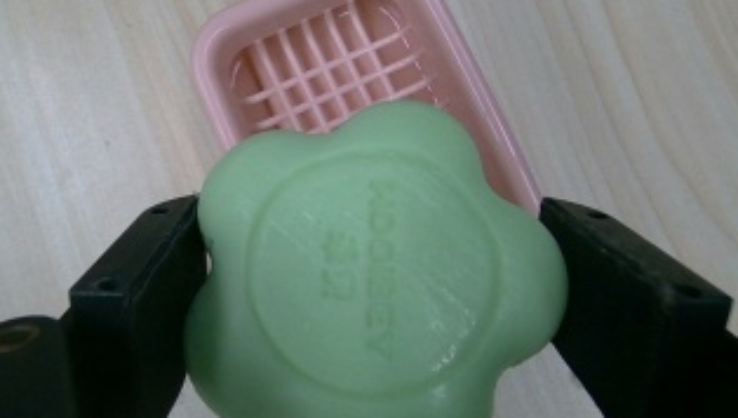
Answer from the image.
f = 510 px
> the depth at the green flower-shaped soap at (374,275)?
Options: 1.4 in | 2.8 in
2.8 in
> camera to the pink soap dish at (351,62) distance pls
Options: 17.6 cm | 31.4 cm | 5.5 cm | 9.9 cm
17.6 cm
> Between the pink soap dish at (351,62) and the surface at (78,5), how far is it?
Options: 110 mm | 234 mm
110 mm
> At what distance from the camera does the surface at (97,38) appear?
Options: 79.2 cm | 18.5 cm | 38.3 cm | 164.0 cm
18.5 cm
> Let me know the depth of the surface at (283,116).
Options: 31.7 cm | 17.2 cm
17.2 cm
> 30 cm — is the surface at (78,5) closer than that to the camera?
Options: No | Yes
Yes
